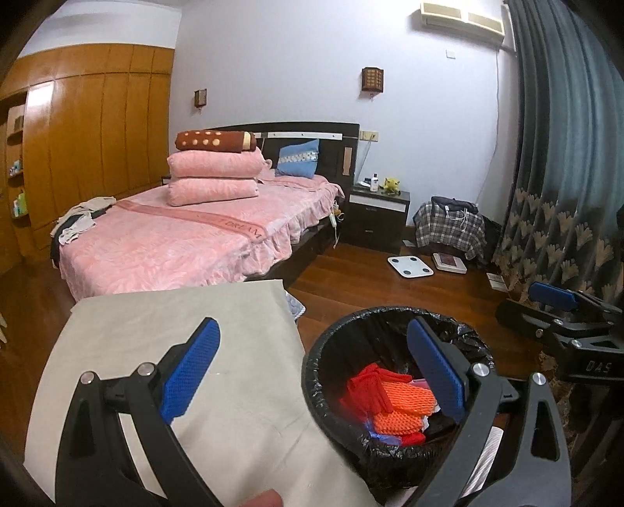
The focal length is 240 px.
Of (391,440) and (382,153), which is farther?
(382,153)

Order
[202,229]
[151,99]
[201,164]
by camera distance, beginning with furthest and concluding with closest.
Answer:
[151,99] → [201,164] → [202,229]

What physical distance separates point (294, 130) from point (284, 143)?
0.165 m

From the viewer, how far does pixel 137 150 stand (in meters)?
2.411

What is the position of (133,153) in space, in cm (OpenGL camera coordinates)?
(-248.1, 140.6, -235.4)

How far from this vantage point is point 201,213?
46.20 inches

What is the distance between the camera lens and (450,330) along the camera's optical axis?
0.412m

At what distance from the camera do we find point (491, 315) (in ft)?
3.886

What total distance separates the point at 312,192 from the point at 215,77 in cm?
221.5

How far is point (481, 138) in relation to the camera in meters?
1.535

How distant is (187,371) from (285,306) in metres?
0.446

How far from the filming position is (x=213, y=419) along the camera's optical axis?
0.838 feet

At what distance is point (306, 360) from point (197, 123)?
3.291 meters

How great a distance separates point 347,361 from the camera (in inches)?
16.46

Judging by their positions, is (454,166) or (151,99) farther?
(151,99)

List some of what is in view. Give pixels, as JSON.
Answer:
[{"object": "grey cloth-covered table", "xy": [223, 321]}]

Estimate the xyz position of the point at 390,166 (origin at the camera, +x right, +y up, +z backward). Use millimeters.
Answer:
(681, 804, -1974)

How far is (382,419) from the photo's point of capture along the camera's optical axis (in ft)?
1.096
